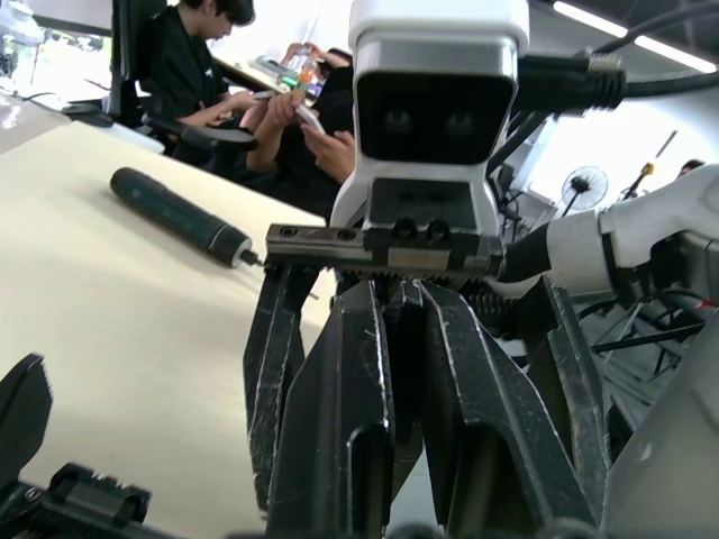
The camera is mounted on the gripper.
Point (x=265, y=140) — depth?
around 104.7cm
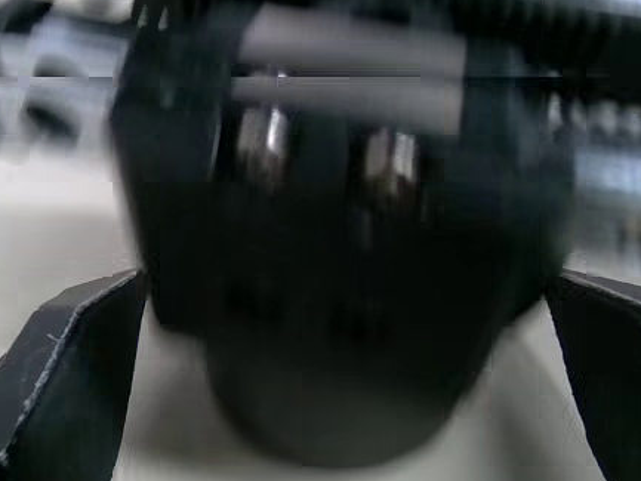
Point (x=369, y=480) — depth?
around 9.2cm
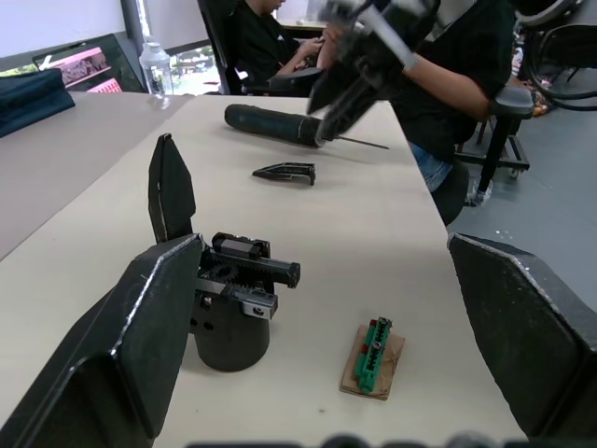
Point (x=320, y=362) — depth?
around 23.1cm
